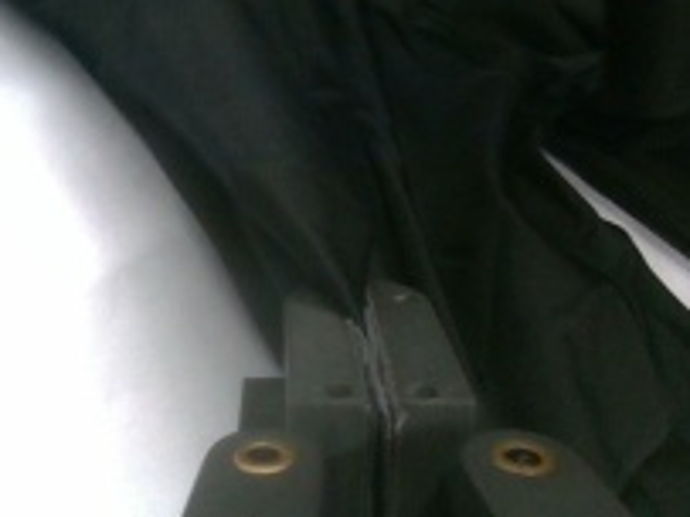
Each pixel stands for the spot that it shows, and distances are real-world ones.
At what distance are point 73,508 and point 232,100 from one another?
0.080 metres

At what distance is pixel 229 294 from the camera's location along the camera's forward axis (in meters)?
0.156

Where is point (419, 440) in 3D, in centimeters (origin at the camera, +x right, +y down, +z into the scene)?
(0.8, 1.9, 7.6)

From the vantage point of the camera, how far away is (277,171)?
0.418 feet

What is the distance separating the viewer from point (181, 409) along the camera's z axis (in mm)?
139

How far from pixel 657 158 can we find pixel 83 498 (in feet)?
0.606

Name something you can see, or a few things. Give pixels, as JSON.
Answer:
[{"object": "garment", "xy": [511, 127]}]

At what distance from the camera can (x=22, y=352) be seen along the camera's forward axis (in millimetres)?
131

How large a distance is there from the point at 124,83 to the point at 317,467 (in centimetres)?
11.1

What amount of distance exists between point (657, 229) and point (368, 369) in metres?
0.161

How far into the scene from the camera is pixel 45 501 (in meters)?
0.120

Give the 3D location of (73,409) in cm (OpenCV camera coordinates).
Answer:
(-5.0, 2.8, 13.0)

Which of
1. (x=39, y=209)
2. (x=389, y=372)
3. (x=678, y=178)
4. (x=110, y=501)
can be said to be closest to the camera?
(x=389, y=372)

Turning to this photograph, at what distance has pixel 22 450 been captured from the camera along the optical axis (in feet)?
0.402

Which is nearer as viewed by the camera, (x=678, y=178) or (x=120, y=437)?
(x=120, y=437)

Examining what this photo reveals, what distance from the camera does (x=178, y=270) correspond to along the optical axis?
15.4 centimetres

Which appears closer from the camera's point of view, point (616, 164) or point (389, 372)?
point (389, 372)

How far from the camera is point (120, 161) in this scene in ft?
0.532
